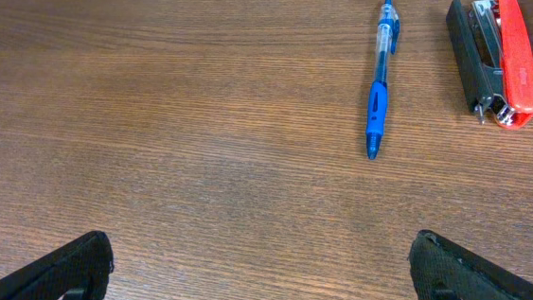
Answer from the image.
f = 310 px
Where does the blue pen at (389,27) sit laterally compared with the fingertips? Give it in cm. Right: 9.5 cm
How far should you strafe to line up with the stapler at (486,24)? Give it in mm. Right: 151 mm
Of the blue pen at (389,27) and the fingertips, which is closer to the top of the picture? The blue pen at (389,27)
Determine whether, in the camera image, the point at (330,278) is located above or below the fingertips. Below
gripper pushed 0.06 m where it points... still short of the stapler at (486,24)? Yes
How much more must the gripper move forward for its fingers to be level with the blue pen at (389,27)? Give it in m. About 0.176 m
